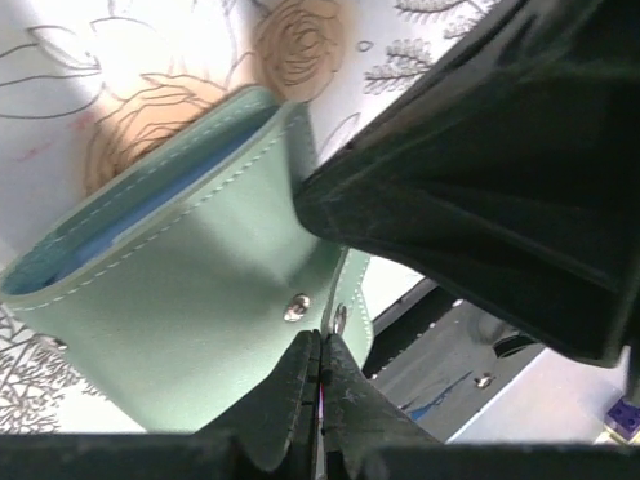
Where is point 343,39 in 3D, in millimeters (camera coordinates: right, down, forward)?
(6, -50, 142)

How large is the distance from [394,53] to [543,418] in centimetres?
39.2

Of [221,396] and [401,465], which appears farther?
[221,396]

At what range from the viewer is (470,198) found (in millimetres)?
107

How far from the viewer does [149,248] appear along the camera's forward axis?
0.384 ft

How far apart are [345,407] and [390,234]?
49 mm

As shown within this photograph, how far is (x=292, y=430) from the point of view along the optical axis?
8.0cm

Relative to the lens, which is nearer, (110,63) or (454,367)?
(110,63)

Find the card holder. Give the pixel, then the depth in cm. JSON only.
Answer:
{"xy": [164, 306], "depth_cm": 12.6}

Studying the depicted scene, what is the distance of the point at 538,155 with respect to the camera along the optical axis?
94mm

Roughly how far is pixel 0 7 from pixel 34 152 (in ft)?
0.087

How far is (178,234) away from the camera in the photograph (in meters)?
0.120

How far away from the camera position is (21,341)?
0.129 meters

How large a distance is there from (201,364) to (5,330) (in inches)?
1.81

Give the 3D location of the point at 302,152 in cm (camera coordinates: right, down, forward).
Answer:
(-0.4, -2.1, 13.7)

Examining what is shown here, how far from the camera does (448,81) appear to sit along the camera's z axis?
97 mm

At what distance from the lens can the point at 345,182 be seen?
0.120 meters

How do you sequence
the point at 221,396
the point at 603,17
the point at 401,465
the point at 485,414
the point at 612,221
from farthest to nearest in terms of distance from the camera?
the point at 485,414
the point at 221,396
the point at 612,221
the point at 603,17
the point at 401,465
